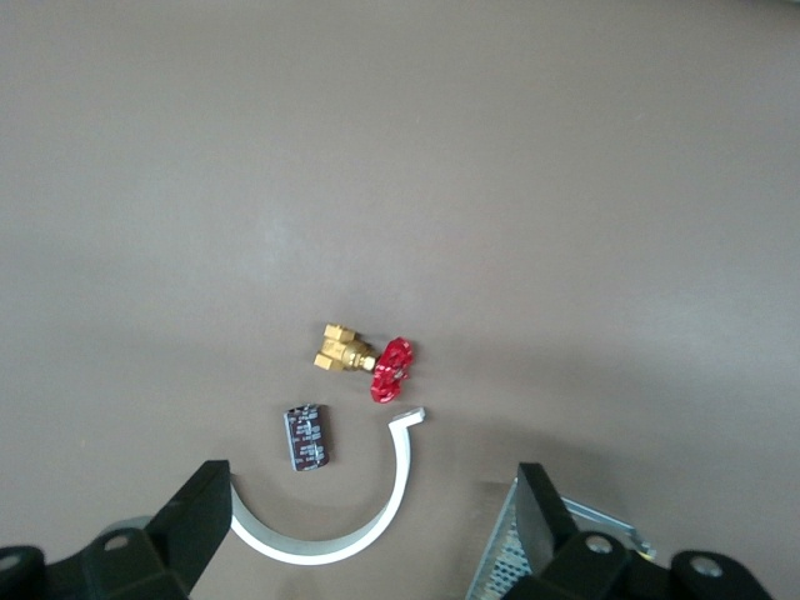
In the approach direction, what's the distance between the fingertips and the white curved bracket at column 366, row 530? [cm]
21.0 cm
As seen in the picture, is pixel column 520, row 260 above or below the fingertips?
above
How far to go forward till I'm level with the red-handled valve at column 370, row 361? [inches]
8.2 in
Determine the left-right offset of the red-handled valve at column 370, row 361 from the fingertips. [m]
left 0.016 m
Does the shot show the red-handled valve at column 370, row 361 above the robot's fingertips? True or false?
true
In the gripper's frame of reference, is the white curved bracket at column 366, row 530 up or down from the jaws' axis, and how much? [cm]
down 13.7 cm
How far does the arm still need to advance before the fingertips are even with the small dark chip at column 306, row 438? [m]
0.209 m
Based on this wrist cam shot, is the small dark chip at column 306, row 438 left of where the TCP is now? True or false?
true
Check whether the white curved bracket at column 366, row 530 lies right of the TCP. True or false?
false
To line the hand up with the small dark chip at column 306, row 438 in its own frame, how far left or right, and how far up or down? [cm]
left 6.6 cm and down 6.0 cm
